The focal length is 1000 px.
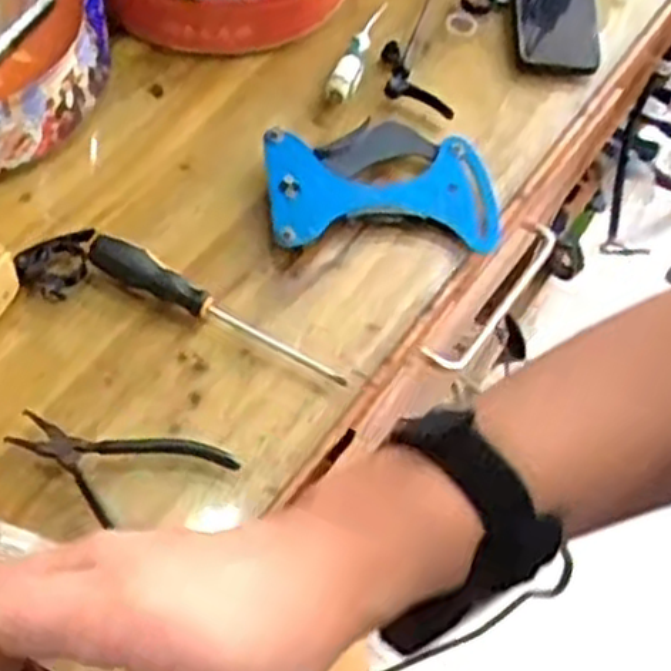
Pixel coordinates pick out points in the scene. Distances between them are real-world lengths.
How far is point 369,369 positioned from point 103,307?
0.215 metres

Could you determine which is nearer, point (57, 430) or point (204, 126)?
point (57, 430)

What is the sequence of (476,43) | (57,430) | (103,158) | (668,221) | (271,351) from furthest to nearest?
1. (668,221)
2. (476,43)
3. (103,158)
4. (271,351)
5. (57,430)

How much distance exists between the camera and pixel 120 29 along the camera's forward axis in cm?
88.8

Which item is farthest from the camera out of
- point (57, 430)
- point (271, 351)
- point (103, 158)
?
point (103, 158)

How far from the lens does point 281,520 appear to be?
33.8 centimetres

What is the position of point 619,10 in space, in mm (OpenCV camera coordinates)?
(306, -352, 1104)

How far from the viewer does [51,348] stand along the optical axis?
2.449ft

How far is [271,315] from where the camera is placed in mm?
781

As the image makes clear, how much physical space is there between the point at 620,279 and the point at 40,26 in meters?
1.289

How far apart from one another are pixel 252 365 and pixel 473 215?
24.6 cm

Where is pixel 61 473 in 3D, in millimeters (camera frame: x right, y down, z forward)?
(-191, 97, 684)

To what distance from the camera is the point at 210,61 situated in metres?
0.919

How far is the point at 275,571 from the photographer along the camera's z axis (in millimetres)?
313

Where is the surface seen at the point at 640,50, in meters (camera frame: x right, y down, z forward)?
(0.358, -0.336, 1.204)

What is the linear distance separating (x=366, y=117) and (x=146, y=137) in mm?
203

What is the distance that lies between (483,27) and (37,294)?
50.6cm

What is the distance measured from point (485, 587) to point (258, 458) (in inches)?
14.57

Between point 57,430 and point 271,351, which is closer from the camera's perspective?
point 57,430

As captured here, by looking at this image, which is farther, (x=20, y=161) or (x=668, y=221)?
(x=668, y=221)

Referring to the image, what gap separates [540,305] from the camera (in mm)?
1800

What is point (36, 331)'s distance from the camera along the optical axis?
752mm

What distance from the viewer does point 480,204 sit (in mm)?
884
